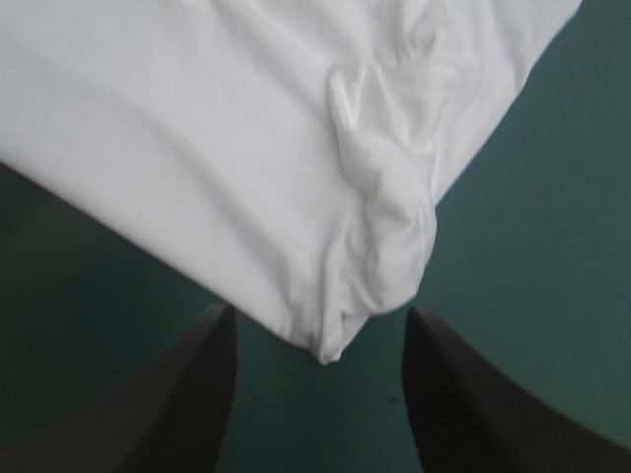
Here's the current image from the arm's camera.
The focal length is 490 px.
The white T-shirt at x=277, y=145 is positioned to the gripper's left.
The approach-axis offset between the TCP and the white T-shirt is 0.19 meters.
